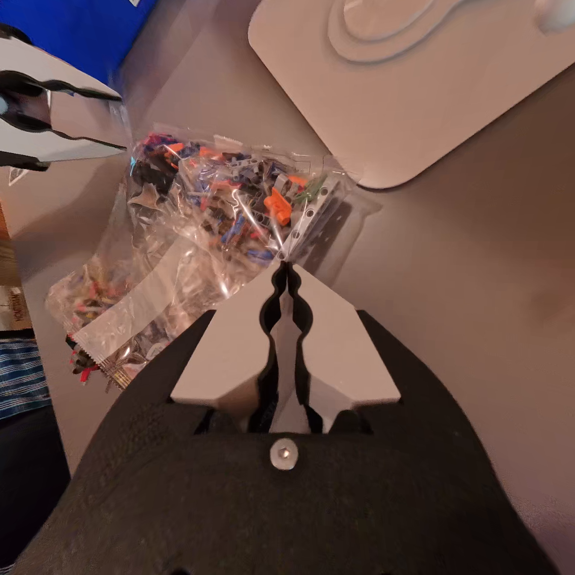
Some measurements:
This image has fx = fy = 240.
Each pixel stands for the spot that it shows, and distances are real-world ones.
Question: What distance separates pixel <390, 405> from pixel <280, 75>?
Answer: 10 inches

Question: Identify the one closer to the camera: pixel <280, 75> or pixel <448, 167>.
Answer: Pixel <448, 167>

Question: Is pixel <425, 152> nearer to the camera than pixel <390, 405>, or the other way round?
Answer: Pixel <390, 405>

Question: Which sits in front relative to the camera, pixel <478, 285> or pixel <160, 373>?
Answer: Pixel <160, 373>

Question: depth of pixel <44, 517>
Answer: 11 inches

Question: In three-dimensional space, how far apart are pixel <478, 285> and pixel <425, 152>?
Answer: 3 inches

